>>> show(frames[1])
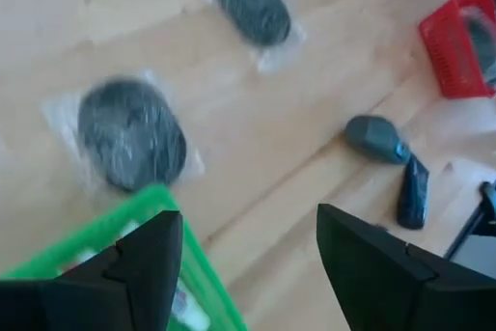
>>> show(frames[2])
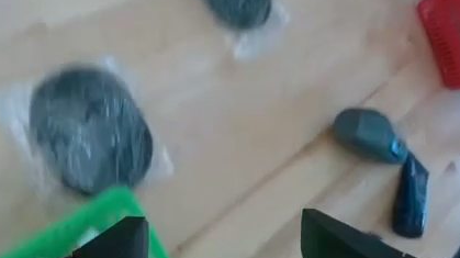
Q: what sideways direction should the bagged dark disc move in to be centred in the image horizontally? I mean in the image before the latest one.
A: Right
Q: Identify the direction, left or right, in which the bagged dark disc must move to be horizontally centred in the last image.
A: Right
